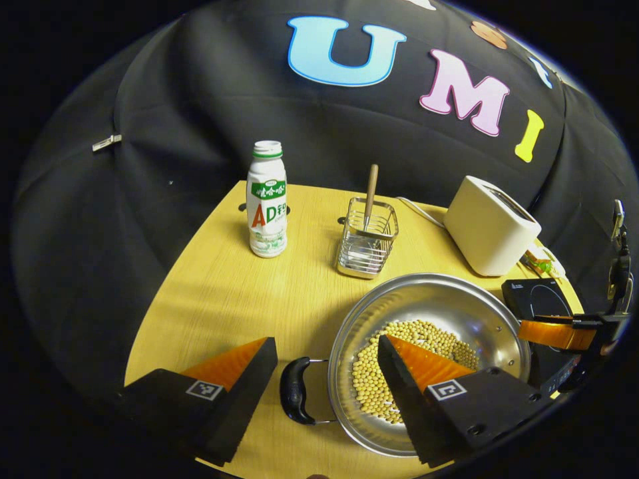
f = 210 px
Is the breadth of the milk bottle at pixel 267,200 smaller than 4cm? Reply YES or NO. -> NO
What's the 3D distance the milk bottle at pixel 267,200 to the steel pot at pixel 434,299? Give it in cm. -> 27.6cm
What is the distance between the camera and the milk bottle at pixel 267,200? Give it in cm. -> 26.7cm
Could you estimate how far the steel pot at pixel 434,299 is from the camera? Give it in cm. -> 26.4cm
